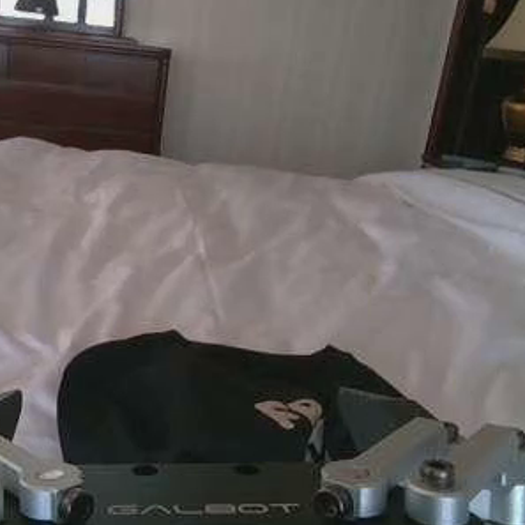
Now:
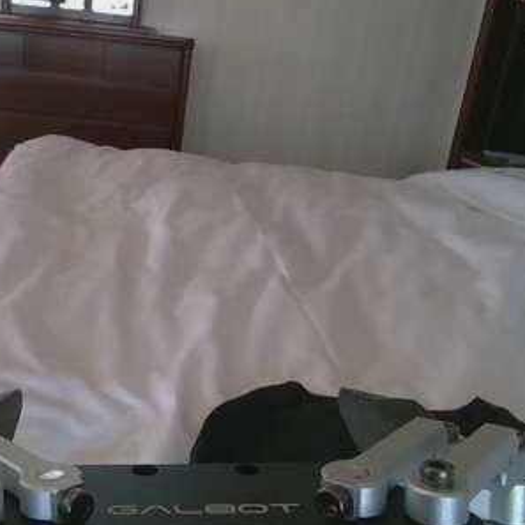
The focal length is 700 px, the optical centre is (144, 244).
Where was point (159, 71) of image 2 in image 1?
[138, 80]
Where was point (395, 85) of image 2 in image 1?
[368, 93]
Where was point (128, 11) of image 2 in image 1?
[111, 22]
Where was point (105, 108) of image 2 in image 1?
[86, 115]
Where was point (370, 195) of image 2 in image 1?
[310, 191]
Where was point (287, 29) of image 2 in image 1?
[263, 39]
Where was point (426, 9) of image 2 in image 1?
[398, 21]
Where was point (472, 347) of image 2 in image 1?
[351, 312]
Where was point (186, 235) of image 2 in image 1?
[122, 222]
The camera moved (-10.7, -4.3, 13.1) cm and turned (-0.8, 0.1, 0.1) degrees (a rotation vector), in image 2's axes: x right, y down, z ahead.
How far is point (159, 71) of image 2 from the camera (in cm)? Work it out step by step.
In image 1: (138, 80)
Lens distortion: small
Corrected for the turn = (138, 80) rotated by (0.8, -0.1, -0.1) degrees = (136, 70)
Disparity in x = 136 - 159 = -23 px
Pixels from centre = 136 - 144 = -8 px
Depth = (focal length · move right - pixels from centre · move ahead) / disparity = (700 · (-10.7) - (-8) · 13.1) / (-23) = (-7490 - (-104.8)) / (-23) = -7385.2 / (-23) = 321.1 cm
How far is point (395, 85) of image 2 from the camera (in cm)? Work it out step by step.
In image 1: (368, 93)
Lens distortion: small
Corrected for the turn = (368, 93) rotated by (0.8, -0.1, -0.1) degrees = (367, 82)
Disparity in x = 367 - 395 = -28 px
Pixels from centre = 367 - 144 = 223 px
Depth = (focal length · move right - pixels from centre · move ahead) / disparity = (700 · (-10.7) - 223 · 13.1) / (-28) = (-7490 - 2921.3) / (-28) = -10411.3 / (-28) = 371.8 cm
